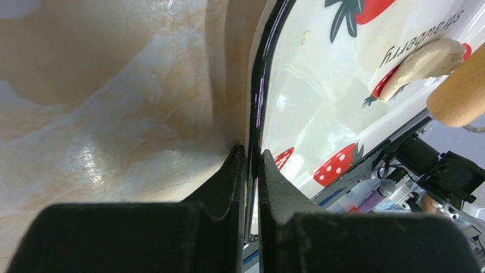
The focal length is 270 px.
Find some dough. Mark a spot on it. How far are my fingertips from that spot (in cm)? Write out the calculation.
Where the fingertips would meet: at (249, 156), depth ≈ 14.9 cm
Dough: at (423, 63), depth ≈ 21.7 cm
Forward = object depth - fingertip depth = 21.7 - 14.9 = 6.8 cm
Right of the fingertips ≈ 13.8 cm
Down from the fingertips ≈ -6.5 cm
Straight-line distance = √(forward² + right² + down²) = √(6.8² + 13.8² + (-6.5)²) = 16.7 cm
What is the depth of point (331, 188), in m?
0.43
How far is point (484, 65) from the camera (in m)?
0.20
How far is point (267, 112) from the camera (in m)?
0.14
